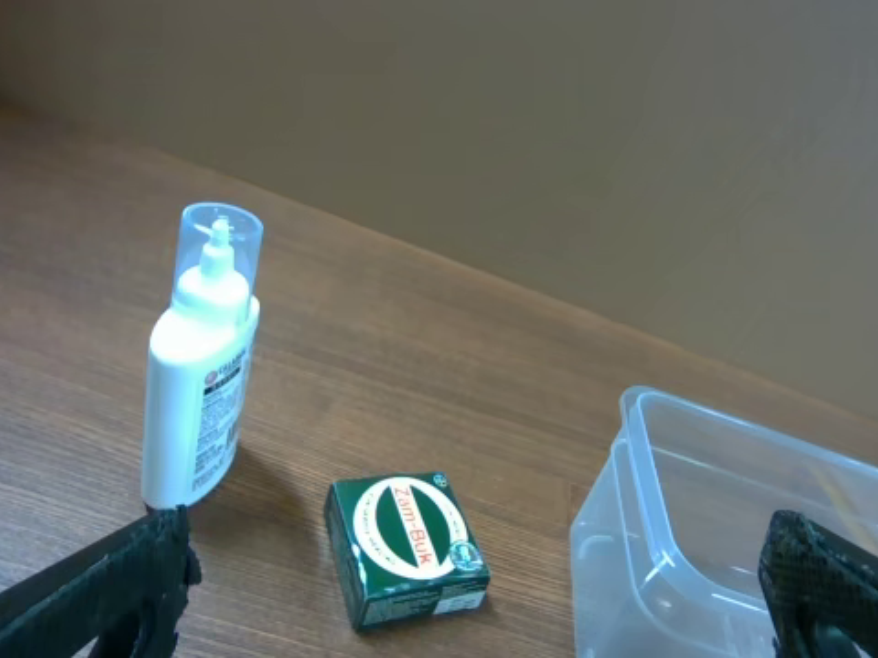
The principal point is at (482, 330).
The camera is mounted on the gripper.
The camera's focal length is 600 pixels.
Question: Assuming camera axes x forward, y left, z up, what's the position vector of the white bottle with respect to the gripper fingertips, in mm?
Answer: [134, 106, 34]

